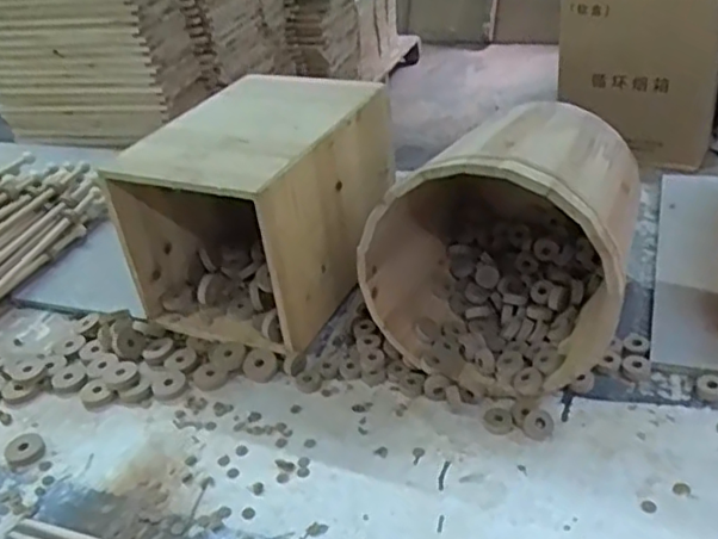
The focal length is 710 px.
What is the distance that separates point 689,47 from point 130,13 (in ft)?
4.85

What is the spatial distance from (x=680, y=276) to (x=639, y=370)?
165mm

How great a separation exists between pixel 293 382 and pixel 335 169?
221mm

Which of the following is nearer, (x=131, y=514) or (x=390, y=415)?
(x=131, y=514)

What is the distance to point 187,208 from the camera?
0.79 meters

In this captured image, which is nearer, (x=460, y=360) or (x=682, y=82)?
(x=460, y=360)

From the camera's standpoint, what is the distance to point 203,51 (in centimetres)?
134.9

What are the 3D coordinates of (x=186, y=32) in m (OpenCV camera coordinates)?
(-0.313, -0.430, 1.295)

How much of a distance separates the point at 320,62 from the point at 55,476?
1.30 metres

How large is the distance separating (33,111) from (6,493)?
893 mm

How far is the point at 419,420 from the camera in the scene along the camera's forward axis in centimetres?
66.1

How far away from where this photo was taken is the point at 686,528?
21.05 inches

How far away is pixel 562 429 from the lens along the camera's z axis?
0.63 meters

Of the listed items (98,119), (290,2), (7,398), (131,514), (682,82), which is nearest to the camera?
(131,514)

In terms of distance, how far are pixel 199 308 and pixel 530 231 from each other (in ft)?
1.23

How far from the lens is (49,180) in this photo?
1.01 m

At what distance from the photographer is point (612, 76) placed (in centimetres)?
204.0

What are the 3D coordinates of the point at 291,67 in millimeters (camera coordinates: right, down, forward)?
(-164, -493, 1738)

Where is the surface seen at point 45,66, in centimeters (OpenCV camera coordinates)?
(-56.3, -36.6, 128.3)

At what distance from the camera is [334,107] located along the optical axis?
746mm

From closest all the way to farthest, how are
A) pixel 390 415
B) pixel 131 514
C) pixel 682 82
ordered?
pixel 131 514 → pixel 390 415 → pixel 682 82

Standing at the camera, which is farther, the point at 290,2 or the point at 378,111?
the point at 290,2

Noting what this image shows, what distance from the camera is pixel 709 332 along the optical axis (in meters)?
0.70
